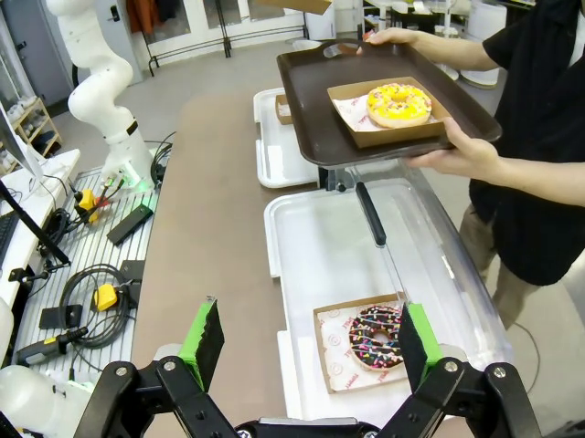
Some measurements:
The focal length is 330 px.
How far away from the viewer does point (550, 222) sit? 0.495m
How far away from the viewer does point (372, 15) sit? 2.879m
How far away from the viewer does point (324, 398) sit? 0.410m
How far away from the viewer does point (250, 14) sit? 3.587m
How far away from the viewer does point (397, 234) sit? 0.584m
